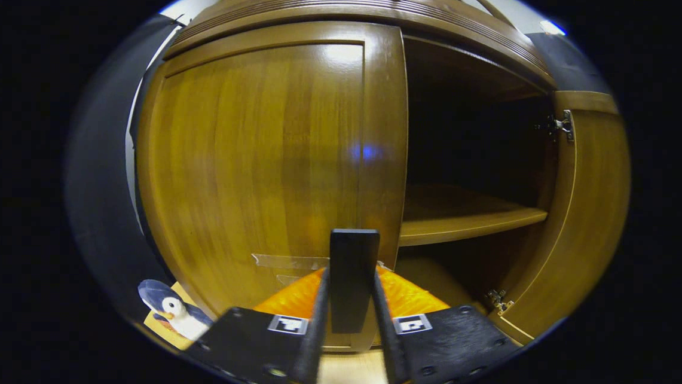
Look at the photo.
Of the spot at (508, 226) and the spot at (327, 140), nearest the camera position is the spot at (327, 140).
The shelf at (464, 222) lies at roughly 17.3 cm from the camera.
The estimated depth of the spot at (213, 234) from the camera is 15.0 cm.
Of the spot at (434, 137) and the spot at (276, 204), the more distant from the viewpoint is the spot at (434, 137).
Of the spot at (456, 283) and the spot at (379, 189), the one nearer the lens is the spot at (379, 189).
